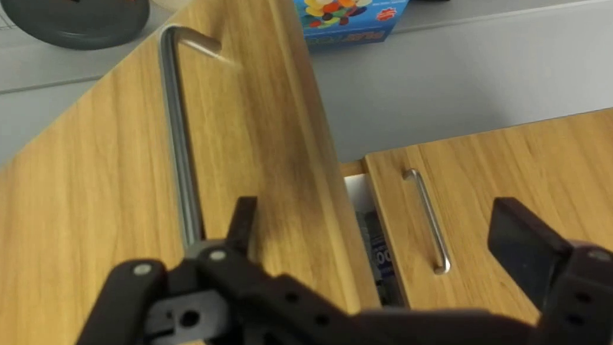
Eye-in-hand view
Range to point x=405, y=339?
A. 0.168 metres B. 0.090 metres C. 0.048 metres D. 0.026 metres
B
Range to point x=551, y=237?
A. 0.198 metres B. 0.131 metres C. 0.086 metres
B
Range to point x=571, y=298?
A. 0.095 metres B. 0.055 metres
A
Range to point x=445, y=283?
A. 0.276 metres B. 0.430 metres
B
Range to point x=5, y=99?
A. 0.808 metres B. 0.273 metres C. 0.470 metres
A
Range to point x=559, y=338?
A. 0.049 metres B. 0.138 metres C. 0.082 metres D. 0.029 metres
C
